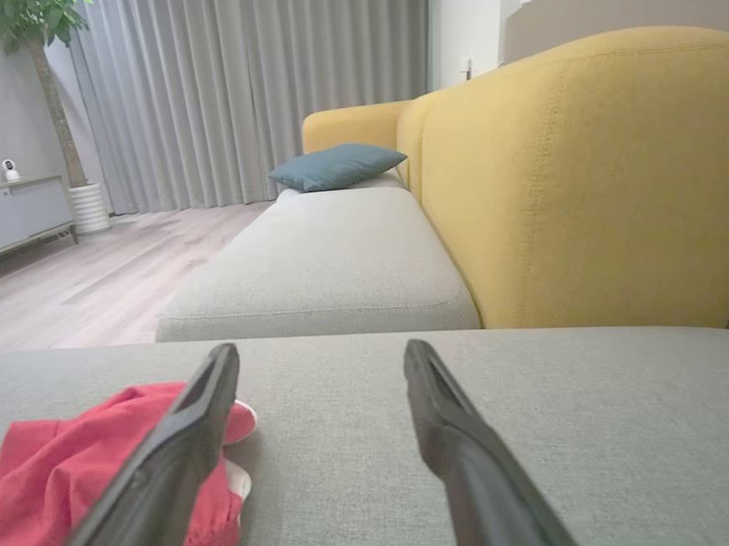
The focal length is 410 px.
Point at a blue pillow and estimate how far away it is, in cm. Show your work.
Pixel: (324, 170)
Opposite edges: (281, 183), (397, 151)
Apparent span = √((397 - 281)² + (183 - 151)²) = 120 px
Physical span ≈ 51.5 cm
Distance from the camera = focal length · physical span / apparent span = 410 · 51.5 / 120 = 176.0 cm
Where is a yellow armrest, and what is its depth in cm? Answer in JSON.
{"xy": [350, 124], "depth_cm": 266.7}
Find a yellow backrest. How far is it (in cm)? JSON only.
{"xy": [602, 145], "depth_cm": 46.1}
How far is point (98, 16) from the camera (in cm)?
329.5
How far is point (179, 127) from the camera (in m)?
3.612
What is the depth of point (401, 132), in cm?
228.3
